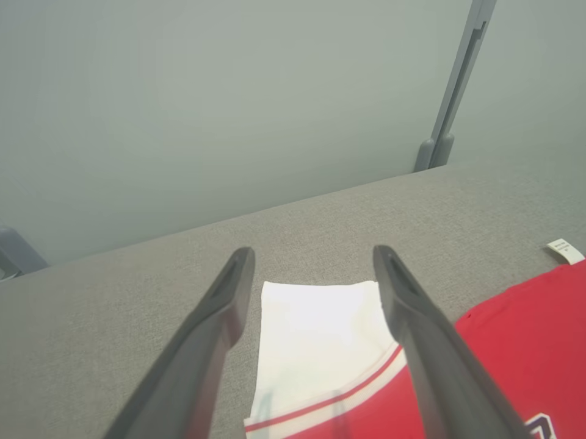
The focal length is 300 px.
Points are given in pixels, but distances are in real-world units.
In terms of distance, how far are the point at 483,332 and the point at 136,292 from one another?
32.2 centimetres

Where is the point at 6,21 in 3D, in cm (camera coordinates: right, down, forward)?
(-37.5, -26.1, 40.7)

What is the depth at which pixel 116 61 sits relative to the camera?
1.559ft

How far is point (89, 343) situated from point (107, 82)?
0.404 m

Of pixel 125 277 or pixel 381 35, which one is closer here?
pixel 125 277

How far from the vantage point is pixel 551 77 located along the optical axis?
0.775 m

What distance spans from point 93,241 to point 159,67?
1.269 feet

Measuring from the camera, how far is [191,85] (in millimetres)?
527

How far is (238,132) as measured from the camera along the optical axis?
0.604 meters

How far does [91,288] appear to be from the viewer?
1.035 ft

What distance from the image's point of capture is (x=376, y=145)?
730mm

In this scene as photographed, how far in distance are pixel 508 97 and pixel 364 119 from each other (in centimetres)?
44.9

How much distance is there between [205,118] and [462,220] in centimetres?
46.3

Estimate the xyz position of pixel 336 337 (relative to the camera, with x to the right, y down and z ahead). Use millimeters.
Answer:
(36, 99, 244)

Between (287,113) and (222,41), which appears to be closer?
(222,41)

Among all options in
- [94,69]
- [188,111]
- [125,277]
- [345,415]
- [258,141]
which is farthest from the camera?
[258,141]

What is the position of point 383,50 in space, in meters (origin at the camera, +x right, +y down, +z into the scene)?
(0.178, -0.336, 0.589)

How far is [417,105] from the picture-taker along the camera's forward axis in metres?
0.696

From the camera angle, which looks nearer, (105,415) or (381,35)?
(105,415)

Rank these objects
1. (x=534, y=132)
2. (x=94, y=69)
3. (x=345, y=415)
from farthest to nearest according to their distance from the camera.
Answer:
(x=534, y=132)
(x=94, y=69)
(x=345, y=415)

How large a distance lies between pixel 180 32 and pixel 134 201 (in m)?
0.325

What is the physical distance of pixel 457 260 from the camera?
11.74 inches

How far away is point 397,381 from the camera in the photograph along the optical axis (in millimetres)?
212
